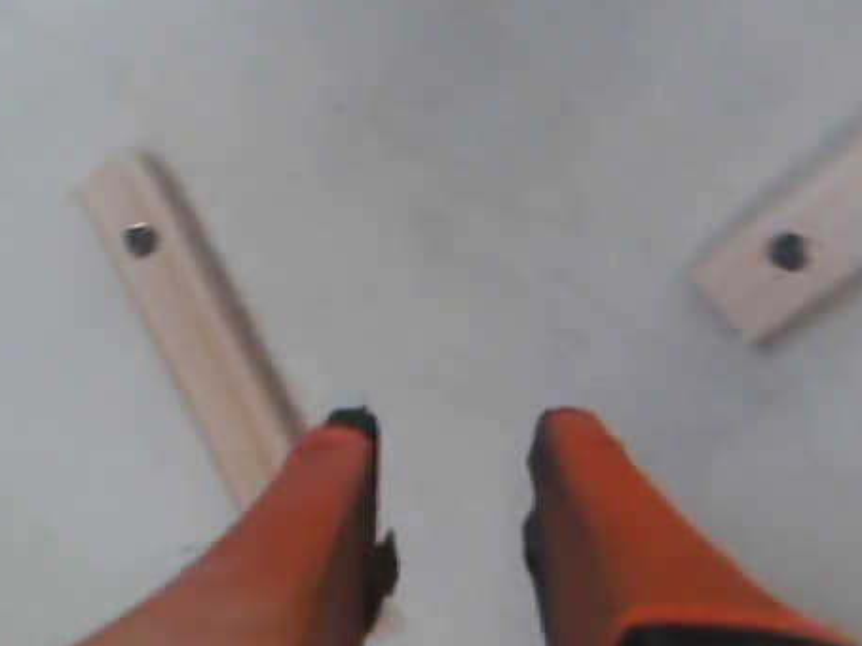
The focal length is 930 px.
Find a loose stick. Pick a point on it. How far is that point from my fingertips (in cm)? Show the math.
Where the fingertips would meet: pixel (462, 475), depth ≈ 12.0 cm
Loose stick: pixel (187, 314), depth ≈ 21.0 cm
Forward = object depth − fingertip depth = 21.0 − 12.0 = 9.0 cm
Right of the fingertips ≈ -6.2 cm
Down from the fingertips ≈ -1.2 cm
Straight-line distance = √(forward² + right² + down²) = √(9.0² + (-6.2)² + (-1.2)²) = 11.0 cm
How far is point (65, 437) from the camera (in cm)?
21.7
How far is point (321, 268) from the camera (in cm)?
20.4
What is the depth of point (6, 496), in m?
0.221
